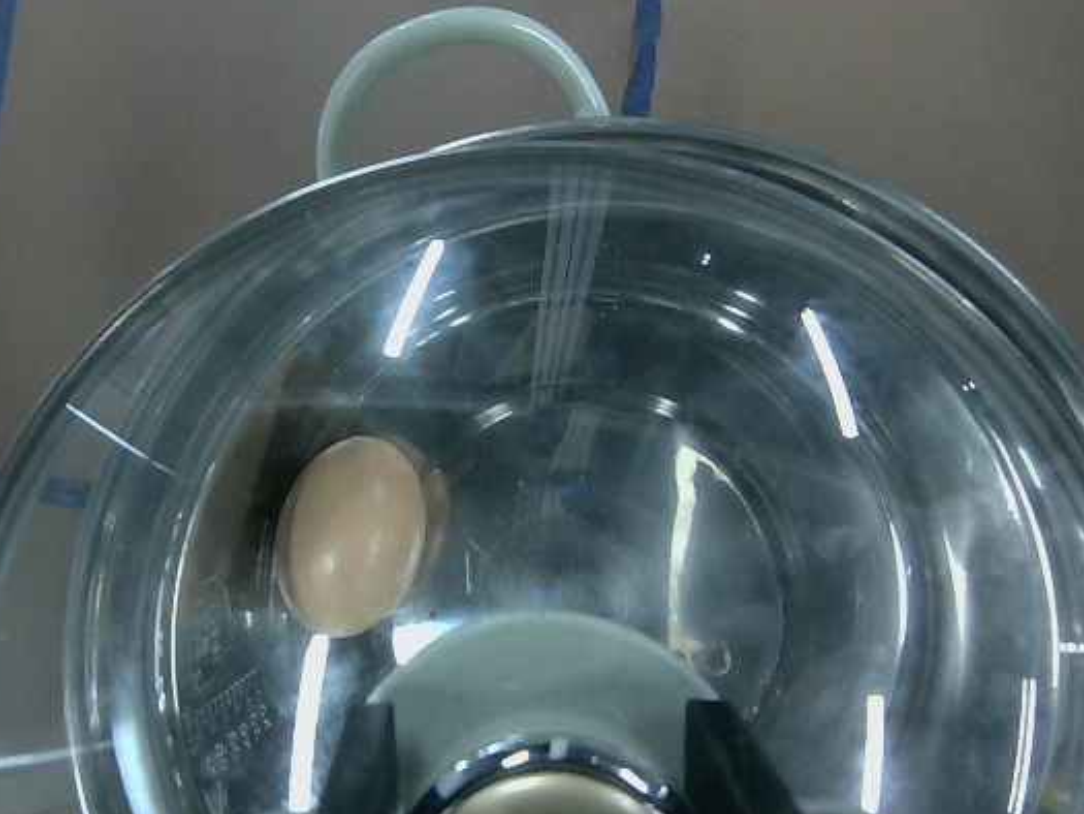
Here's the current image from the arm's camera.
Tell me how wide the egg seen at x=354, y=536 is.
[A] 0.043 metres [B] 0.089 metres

A

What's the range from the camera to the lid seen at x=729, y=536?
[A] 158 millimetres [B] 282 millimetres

B

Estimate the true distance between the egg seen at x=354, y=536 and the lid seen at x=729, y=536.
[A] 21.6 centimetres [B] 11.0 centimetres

B

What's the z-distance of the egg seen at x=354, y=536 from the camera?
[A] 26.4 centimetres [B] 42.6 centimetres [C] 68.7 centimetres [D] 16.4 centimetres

A

